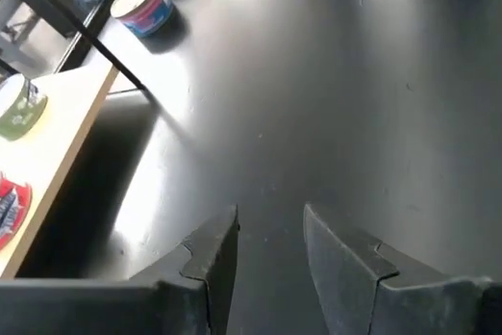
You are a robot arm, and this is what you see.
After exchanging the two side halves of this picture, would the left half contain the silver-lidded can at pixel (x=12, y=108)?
No
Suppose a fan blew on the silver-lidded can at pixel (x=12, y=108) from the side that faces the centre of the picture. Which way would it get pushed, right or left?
Left
